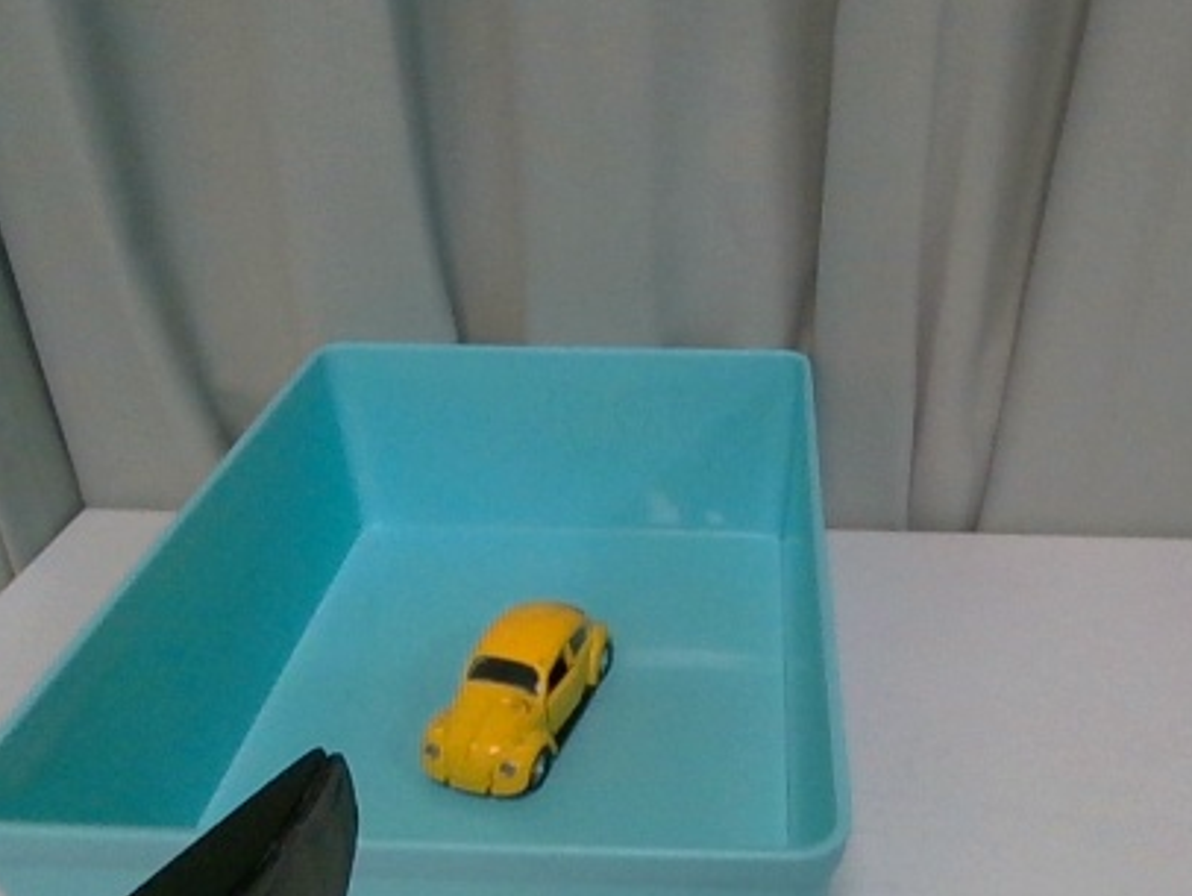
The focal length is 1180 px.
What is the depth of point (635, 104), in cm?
47.5
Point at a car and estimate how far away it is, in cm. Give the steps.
Position in the image: (541, 659)
Opposite edges: (464, 790), (573, 605)
Size in pixels = √((573 - 464)² + (790 - 605)²) = 215 px
Actual size ≈ 8.1 cm
Depth = focal length × actual size / size in pixels = 1180 × 8.1 / 215 = 44.5 cm
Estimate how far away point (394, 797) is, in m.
0.445
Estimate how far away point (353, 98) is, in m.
0.476
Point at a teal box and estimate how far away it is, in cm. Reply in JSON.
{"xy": [412, 539], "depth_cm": 59.0}
